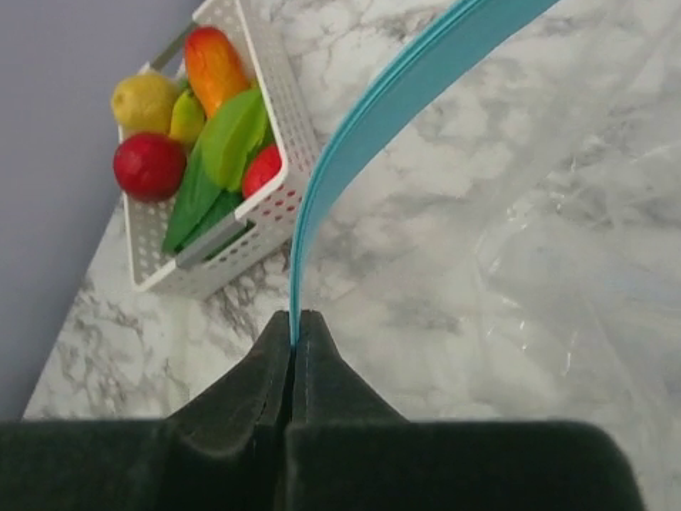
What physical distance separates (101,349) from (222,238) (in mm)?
311

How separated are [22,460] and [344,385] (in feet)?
0.212

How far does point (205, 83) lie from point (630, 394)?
1.419 ft

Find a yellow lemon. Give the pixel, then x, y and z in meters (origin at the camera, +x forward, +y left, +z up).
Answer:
(146,101), at (0.607, 0.215, 0.170)

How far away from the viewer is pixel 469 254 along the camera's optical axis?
42.2cm

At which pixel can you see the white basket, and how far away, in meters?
[269, 211], 0.486 meters

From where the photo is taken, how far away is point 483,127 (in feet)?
1.467

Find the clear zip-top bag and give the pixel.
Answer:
(604, 232)

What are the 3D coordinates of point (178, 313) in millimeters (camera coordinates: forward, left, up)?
(611, 178, -64)

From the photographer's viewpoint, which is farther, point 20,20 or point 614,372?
point 20,20

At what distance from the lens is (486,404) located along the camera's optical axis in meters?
0.382

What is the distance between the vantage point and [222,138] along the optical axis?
50.1 centimetres

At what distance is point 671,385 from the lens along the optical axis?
32.2 centimetres

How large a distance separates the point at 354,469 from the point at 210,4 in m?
0.654

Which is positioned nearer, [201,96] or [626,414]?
[626,414]

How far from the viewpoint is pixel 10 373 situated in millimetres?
779

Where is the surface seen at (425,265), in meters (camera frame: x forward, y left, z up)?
(0.442, -0.066, -0.008)

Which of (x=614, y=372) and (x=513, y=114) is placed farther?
(x=513, y=114)

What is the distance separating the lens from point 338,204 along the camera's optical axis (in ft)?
1.688

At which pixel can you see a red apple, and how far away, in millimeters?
(148,164), 550 millimeters

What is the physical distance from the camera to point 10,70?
2.225 ft
